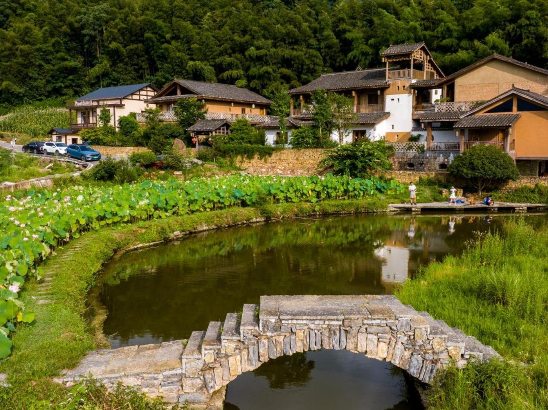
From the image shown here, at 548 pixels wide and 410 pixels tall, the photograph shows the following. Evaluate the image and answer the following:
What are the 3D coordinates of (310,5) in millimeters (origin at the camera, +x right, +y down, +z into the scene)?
(4002, -21576, 52538)

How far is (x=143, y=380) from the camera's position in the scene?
5.76m

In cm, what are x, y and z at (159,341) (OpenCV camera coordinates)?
(-195, 233, 817)

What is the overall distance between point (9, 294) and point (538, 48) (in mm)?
36338

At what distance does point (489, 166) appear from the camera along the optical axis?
2451 cm

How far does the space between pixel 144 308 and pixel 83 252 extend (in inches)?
132

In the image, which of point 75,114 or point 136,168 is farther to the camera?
point 75,114

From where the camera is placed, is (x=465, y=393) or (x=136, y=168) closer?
(x=465, y=393)

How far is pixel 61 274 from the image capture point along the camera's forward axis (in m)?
10.2

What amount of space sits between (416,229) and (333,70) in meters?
29.9

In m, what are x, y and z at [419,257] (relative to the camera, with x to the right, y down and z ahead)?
(4.29, 1.56, 14.22)

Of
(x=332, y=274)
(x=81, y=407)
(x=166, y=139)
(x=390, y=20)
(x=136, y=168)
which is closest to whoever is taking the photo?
(x=81, y=407)

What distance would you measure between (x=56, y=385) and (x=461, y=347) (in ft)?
15.7

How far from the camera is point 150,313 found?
31.5 ft

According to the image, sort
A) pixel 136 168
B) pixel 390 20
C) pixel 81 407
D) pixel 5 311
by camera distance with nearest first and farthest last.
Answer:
1. pixel 81 407
2. pixel 5 311
3. pixel 136 168
4. pixel 390 20

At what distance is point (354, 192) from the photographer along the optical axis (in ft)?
79.9

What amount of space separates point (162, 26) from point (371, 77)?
25764mm

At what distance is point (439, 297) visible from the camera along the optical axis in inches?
346

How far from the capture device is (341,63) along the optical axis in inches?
1763

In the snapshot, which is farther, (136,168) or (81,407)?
(136,168)

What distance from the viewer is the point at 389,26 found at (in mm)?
40671

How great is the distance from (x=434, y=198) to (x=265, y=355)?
845 inches

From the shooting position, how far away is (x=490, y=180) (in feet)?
83.5
